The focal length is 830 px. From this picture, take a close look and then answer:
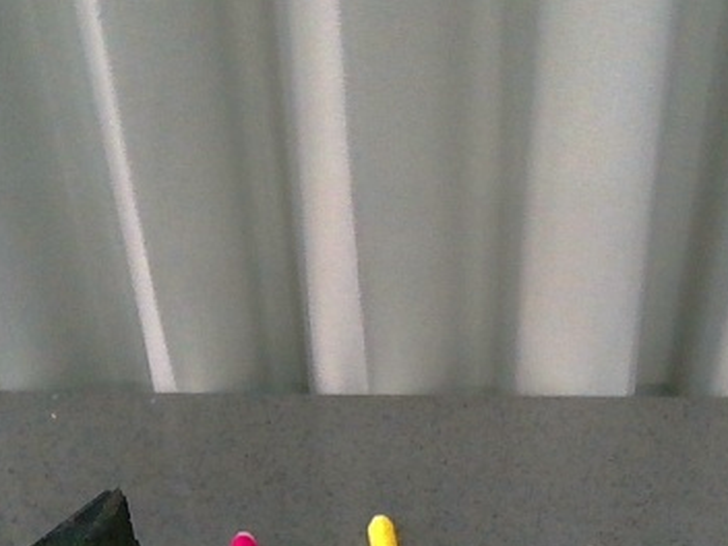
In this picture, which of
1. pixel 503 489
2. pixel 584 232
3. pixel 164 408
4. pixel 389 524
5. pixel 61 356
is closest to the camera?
pixel 389 524

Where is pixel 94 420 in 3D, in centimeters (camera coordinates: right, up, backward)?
(-20.4, -11.3, -62.3)

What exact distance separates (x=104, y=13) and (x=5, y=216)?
18.7 centimetres

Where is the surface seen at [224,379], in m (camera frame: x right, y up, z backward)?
(-0.113, -0.088, -0.672)

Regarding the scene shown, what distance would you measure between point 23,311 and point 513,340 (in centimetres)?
38.9

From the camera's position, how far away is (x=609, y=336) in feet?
1.982

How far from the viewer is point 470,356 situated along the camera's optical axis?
2.209 ft

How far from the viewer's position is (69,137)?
622 mm

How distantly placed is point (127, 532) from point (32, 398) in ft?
1.993

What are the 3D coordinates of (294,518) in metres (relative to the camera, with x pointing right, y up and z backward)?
(-0.044, -0.156, -0.516)

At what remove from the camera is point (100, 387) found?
2.340ft

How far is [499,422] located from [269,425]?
0.170m

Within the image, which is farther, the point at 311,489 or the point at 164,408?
the point at 164,408

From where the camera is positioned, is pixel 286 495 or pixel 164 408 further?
pixel 164 408

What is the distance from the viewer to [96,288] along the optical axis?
677mm

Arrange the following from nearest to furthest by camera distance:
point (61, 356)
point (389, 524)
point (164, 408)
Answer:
point (389, 524) → point (164, 408) → point (61, 356)

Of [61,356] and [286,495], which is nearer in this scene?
[286,495]

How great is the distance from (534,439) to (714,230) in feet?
0.681

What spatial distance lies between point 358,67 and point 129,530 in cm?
45.3

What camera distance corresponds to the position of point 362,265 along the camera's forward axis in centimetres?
58.6

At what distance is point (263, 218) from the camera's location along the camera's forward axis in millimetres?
632

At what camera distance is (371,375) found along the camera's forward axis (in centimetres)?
63.4

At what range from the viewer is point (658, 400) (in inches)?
24.27
